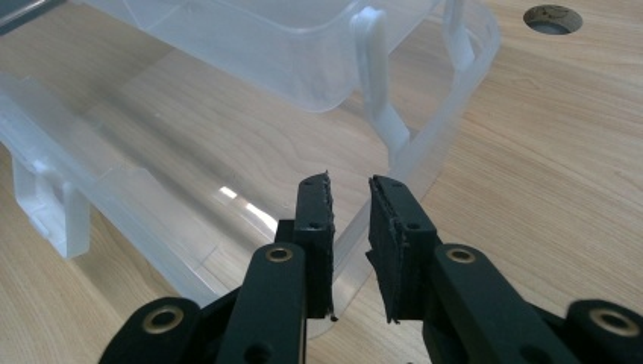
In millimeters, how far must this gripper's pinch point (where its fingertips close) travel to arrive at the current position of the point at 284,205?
127

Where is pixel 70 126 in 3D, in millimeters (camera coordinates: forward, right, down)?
(308, -236, -52)

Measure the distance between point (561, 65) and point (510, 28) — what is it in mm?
65

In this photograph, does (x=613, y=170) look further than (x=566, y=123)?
No

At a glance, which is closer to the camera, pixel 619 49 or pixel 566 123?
pixel 566 123

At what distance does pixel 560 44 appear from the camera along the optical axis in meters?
0.29

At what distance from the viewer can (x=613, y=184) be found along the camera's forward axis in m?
0.21

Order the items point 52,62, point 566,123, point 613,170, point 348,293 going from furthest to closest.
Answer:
point 52,62 → point 566,123 → point 613,170 → point 348,293

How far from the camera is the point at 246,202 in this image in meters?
0.24

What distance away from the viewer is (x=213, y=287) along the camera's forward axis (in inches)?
8.13

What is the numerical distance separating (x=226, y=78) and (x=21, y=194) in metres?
0.19

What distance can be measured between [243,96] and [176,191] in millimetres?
108

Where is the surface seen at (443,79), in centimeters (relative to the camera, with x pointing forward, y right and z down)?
(28.4, 10.6, -8.8)

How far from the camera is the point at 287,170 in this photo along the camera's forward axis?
0.25 m

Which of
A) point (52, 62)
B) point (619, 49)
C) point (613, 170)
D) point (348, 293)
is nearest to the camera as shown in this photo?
point (348, 293)

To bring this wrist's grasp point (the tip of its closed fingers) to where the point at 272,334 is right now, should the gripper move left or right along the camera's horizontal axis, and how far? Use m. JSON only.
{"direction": "left", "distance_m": 0.016}

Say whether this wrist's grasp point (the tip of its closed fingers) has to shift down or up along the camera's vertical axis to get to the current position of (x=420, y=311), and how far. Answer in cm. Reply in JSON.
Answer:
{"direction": "down", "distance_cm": 2.4}

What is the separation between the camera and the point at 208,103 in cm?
30.3

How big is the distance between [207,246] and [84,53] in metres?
0.31

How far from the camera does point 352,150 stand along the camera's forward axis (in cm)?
25.3

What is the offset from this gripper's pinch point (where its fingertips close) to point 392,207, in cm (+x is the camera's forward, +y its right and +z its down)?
(-2.8, 0.9, 0.0)

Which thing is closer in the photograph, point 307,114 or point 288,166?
point 288,166

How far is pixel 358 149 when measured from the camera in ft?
0.83

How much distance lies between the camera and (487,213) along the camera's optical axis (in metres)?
0.21

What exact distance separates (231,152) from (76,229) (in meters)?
0.12

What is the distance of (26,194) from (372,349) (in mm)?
225

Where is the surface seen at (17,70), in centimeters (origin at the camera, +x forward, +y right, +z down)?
(37.1, -34.3, -12.6)
